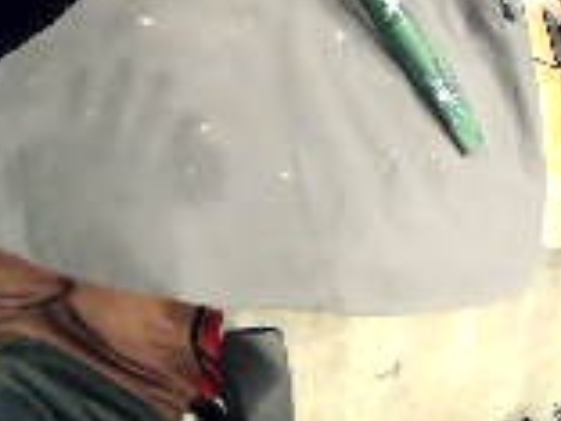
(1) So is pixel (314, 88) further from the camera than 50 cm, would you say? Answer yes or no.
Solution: No
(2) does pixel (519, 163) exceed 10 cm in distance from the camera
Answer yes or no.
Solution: Yes
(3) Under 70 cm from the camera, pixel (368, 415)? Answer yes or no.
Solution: No
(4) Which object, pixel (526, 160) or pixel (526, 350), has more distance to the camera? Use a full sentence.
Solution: Seen from the camera, of pixel (526, 160) and pixel (526, 350) the further one is pixel (526, 350).
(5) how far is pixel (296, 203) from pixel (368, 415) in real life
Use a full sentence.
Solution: Taking depth into account, pixel (368, 415) and pixel (296, 203) are 127.4 cm apart.
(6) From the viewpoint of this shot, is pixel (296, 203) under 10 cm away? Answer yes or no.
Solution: No
